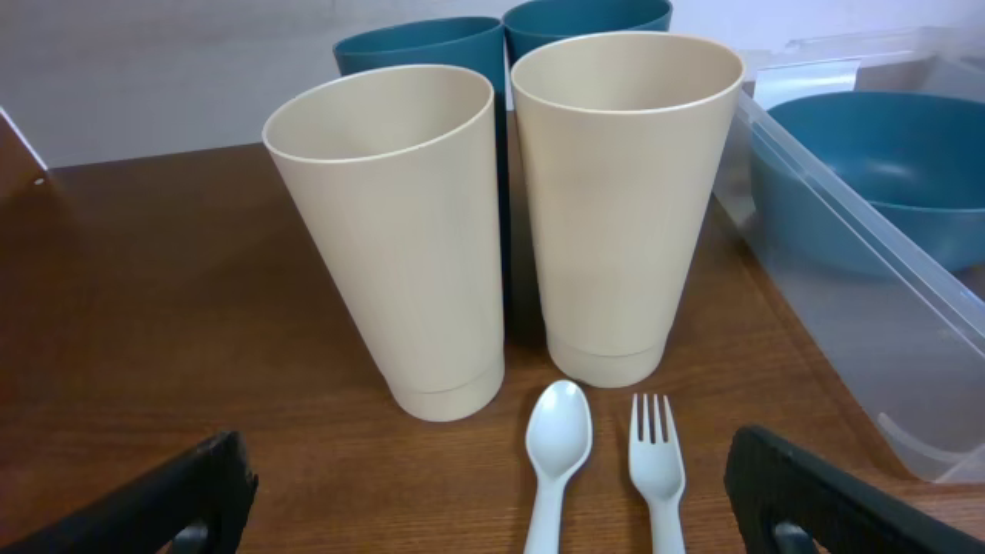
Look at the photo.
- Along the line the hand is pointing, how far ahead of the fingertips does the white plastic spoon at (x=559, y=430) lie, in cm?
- 12.6 centimeters
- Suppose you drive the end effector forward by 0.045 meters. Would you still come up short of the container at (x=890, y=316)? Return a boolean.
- true
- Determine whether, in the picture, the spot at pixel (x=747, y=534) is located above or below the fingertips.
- below
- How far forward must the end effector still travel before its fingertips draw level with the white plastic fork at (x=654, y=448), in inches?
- 4.5 inches
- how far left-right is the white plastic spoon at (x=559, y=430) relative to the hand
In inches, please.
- 1.3 inches to the right
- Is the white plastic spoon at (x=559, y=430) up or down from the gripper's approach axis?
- down
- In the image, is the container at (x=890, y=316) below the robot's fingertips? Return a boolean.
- false
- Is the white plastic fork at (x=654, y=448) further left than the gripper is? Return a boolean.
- false
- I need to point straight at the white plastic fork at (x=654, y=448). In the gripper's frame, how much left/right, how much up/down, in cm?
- 8.0 centimeters to the right, 11.3 centimeters down
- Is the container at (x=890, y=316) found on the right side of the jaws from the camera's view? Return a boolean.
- true
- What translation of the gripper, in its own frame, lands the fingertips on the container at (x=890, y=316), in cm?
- 16.3 centimeters to the right, 3.1 centimeters down, 10.5 centimeters forward
